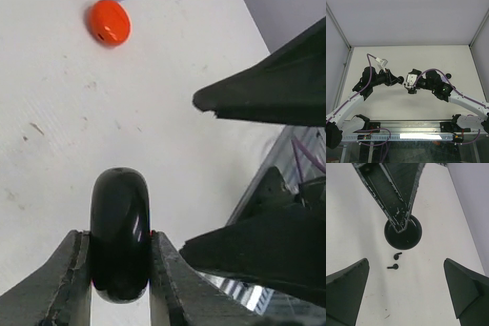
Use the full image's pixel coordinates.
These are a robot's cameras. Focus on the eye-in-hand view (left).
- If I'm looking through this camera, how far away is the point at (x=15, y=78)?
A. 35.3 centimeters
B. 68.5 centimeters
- A. 35.3 centimeters
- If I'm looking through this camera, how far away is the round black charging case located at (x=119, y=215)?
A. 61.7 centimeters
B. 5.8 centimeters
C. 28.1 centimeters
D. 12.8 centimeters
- D. 12.8 centimeters
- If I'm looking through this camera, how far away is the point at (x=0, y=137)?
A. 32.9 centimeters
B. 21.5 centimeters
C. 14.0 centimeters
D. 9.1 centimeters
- A. 32.9 centimeters
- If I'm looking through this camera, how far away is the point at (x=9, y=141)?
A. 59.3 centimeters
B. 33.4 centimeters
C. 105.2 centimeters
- B. 33.4 centimeters
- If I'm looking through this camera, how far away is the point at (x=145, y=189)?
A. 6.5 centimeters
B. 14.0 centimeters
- B. 14.0 centimeters
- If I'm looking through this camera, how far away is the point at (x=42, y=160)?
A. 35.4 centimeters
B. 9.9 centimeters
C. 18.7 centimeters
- A. 35.4 centimeters
